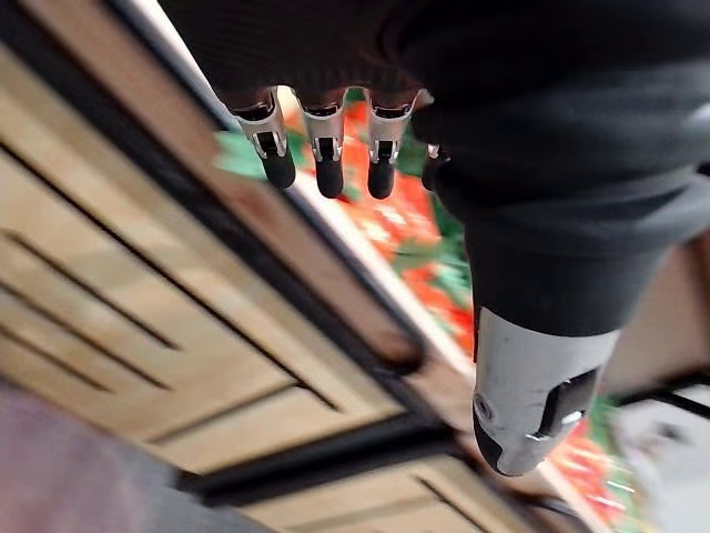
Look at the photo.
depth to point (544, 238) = 6.0 centimetres
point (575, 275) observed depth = 6.4 centimetres
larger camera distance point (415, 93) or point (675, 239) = Point (415, 93)
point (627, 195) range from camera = 5.5 centimetres
